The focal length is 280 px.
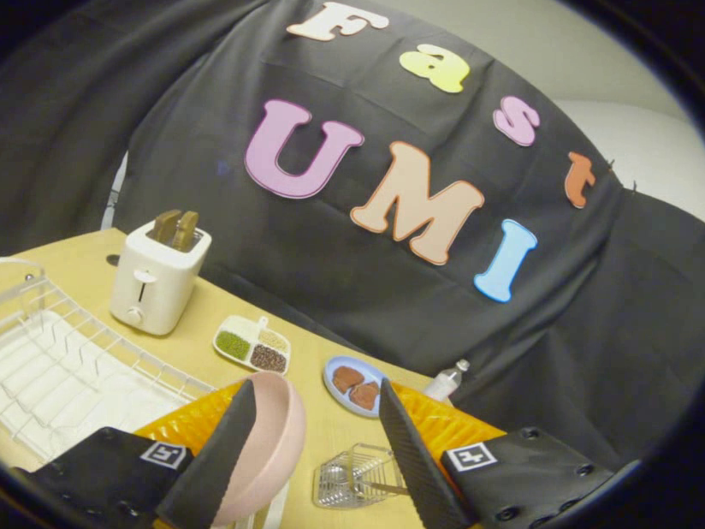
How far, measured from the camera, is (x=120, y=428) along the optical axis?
18.5 cm

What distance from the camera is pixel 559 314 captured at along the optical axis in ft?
3.04

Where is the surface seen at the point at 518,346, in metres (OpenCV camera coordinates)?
(0.674, 0.363, 0.941)

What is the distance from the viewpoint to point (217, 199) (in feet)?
2.49

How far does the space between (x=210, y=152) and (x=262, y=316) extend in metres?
0.58

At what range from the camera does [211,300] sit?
628 mm

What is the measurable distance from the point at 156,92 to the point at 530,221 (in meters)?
1.39

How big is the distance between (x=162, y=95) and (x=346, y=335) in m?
1.14

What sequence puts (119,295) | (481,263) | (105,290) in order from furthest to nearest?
(481,263) → (105,290) → (119,295)

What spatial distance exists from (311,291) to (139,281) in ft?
1.81

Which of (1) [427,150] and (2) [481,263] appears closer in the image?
(1) [427,150]

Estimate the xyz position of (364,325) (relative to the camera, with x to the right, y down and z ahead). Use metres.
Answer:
(0.043, 0.228, 0.895)

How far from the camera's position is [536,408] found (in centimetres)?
75.7

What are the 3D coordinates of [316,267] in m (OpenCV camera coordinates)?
(-0.110, 0.010, 0.844)

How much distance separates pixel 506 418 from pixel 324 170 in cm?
124.0

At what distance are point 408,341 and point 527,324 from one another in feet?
1.65

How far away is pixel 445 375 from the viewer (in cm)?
58.4

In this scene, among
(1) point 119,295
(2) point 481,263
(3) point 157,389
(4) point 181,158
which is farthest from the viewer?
(2) point 481,263

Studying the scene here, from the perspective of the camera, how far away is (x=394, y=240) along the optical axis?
2.764 feet

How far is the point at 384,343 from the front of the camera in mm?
911

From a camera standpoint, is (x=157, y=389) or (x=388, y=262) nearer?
(x=157, y=389)

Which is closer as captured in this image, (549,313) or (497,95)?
(497,95)

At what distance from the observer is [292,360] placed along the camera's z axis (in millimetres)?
578
